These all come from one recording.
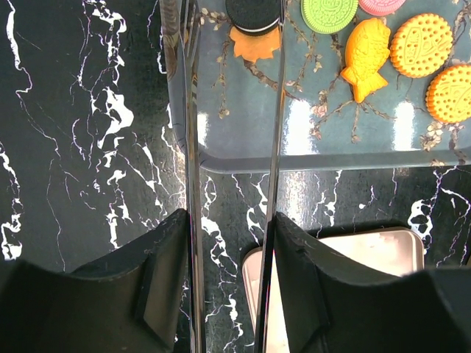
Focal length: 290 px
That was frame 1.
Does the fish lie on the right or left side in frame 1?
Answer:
Right.
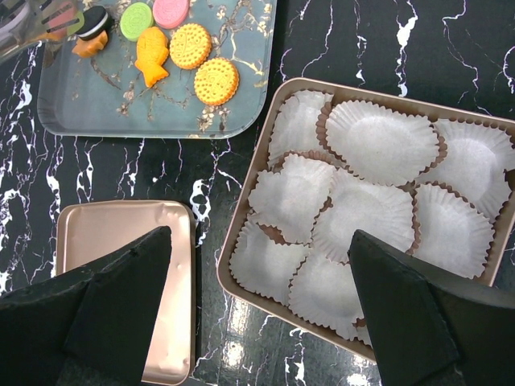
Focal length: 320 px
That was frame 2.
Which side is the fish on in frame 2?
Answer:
Left.
